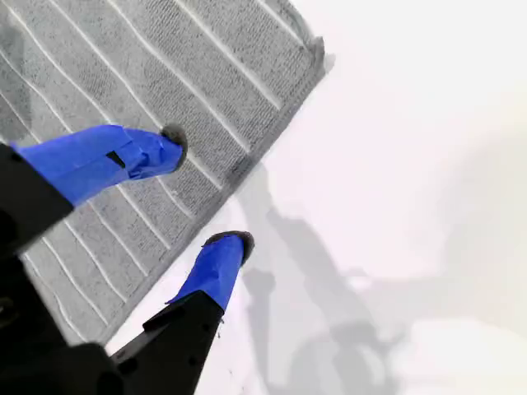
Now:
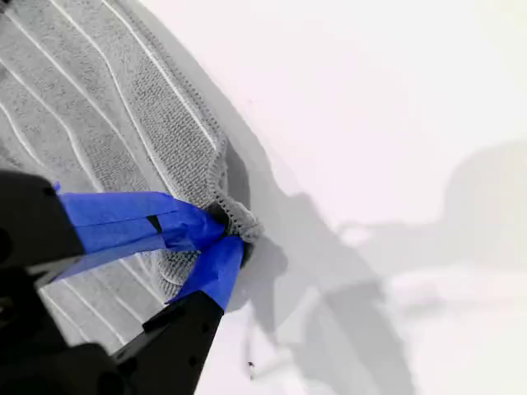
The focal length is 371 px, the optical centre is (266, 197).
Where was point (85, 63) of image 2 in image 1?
out of view
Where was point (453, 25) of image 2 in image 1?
out of view
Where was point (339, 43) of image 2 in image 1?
out of view
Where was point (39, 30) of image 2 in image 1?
out of view
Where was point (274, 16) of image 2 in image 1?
out of view
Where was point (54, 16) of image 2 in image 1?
out of view
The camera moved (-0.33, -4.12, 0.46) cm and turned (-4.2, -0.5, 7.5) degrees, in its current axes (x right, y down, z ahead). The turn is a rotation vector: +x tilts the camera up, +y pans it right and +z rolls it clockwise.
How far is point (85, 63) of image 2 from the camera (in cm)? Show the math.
Same point in image 1: out of view, so can't triangulate
Depth by eye: about 18.3 cm
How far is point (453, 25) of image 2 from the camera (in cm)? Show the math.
Same point in image 1: out of view, so can't triangulate
Depth by eye: about 12.9 cm
